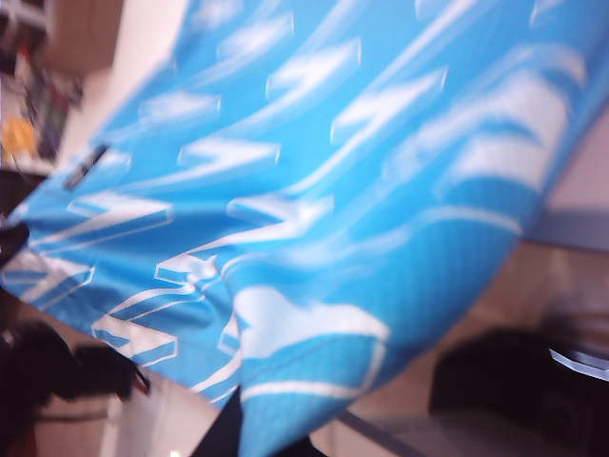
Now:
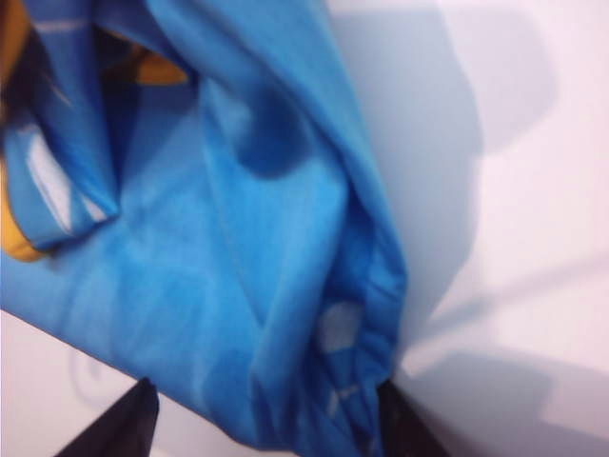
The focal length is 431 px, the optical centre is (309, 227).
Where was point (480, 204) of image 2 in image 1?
out of view
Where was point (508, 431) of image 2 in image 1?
out of view
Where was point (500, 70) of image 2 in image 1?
out of view
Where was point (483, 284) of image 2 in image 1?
out of view
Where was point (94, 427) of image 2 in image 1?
on the gripper
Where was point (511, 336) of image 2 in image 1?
out of view
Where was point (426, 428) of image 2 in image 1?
on the gripper
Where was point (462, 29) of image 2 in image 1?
out of view
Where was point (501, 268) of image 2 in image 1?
out of view
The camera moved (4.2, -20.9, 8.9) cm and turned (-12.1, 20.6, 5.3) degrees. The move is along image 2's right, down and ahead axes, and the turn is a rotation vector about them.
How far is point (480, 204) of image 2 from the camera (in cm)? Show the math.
Same point in image 1: out of view, so can't triangulate
Depth ≈ 9.0 cm
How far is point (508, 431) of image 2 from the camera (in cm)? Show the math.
Same point in image 1: out of view, so can't triangulate
Depth ≈ 9.1 cm
